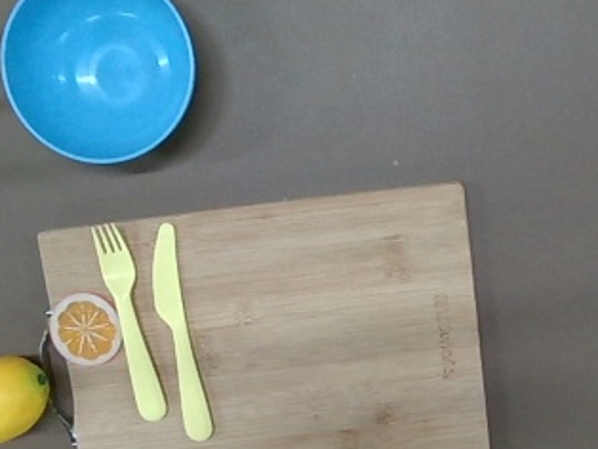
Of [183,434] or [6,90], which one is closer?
[6,90]

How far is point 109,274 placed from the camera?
583mm

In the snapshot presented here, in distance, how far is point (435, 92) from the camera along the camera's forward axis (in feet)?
1.838

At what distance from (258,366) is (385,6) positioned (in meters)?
0.294

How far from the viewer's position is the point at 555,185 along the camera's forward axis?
1.822 feet

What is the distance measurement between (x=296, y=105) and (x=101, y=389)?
27.1 centimetres

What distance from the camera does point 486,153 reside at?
560 millimetres

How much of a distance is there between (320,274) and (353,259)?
0.091 ft

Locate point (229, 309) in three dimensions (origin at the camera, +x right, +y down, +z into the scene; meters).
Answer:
(-0.053, 0.066, 0.582)

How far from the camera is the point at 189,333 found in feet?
1.927

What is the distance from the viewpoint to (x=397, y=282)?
56.7 cm

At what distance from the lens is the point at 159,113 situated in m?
0.570

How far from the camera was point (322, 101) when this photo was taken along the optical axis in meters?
0.572

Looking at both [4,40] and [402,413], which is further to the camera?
[402,413]

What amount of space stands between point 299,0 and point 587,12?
0.216m

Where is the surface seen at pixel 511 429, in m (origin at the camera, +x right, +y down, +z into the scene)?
(0.172, 0.166, 0.576)

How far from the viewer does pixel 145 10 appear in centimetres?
55.5

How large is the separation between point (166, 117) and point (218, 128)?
40mm

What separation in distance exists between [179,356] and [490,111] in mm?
307

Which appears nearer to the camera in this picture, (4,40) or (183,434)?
(4,40)

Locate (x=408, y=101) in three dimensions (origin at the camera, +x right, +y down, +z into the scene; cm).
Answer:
(8.4, -9.3, 56.4)
